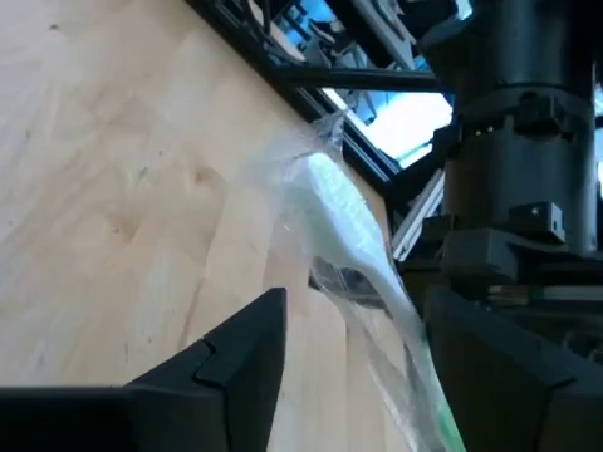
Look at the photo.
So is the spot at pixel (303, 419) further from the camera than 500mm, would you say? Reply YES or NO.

NO

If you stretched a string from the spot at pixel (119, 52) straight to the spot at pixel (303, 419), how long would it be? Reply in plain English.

roughly 286mm

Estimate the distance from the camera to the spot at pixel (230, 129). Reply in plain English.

About 361mm.

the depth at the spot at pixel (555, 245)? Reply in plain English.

About 128mm.

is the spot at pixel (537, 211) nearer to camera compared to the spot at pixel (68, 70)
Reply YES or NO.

YES

